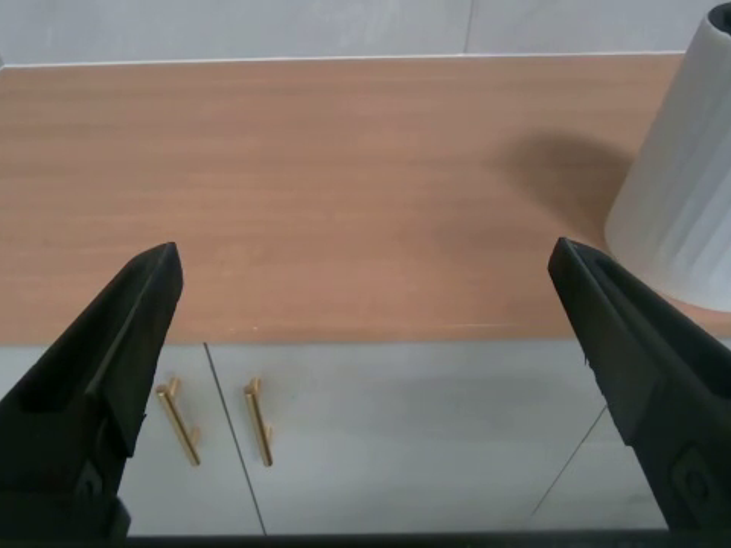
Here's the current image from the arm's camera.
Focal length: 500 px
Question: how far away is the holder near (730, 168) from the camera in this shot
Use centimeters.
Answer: 37.1 centimeters

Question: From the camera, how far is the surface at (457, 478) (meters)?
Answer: 0.694 meters

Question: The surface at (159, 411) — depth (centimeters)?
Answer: 49.3 centimeters

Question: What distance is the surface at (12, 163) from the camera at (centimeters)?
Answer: 58.6 centimeters

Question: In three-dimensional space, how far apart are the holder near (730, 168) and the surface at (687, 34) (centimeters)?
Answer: 66.6 centimeters

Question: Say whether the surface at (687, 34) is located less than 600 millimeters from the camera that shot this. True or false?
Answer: False

